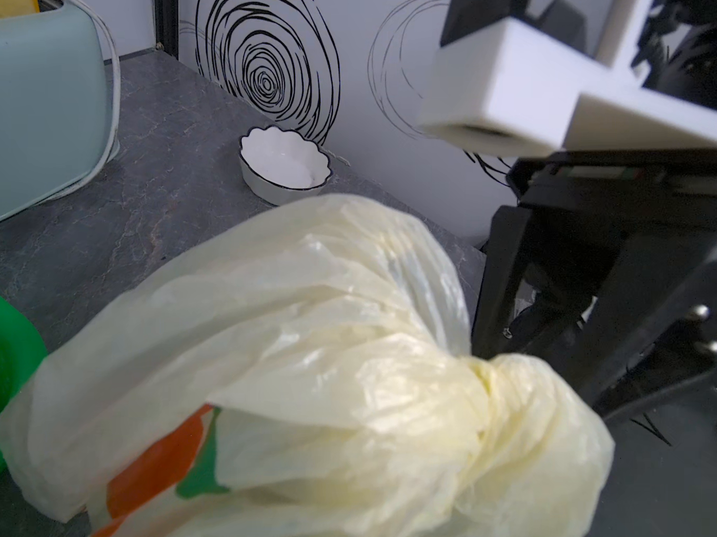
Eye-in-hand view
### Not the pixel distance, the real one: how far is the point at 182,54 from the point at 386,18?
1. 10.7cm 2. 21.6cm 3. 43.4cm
3. 43.4cm

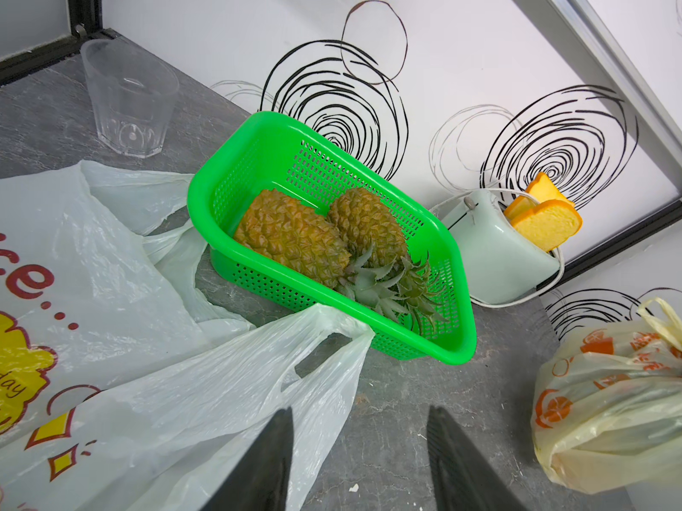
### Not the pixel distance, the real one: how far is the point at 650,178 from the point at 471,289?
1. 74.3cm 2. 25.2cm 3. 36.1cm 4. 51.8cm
4. 51.8cm

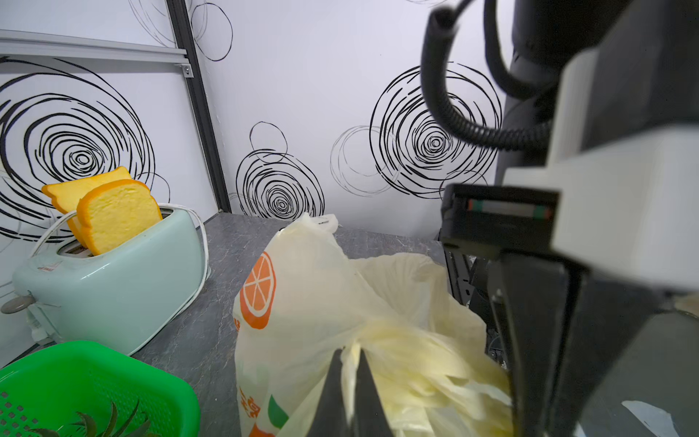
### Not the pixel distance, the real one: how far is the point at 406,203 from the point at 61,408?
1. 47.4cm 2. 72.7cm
2. 72.7cm

